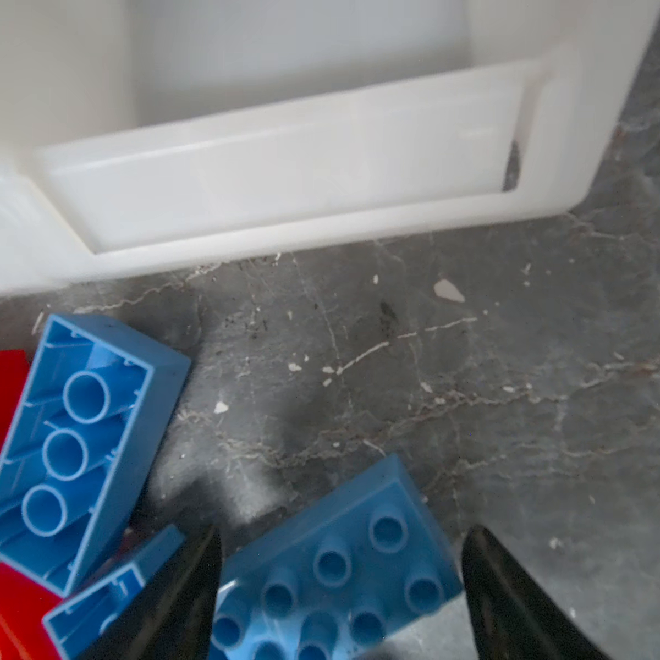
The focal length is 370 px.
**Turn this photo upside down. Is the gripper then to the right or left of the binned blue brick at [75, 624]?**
left

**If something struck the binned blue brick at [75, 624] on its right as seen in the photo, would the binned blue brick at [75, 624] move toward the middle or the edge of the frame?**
the edge

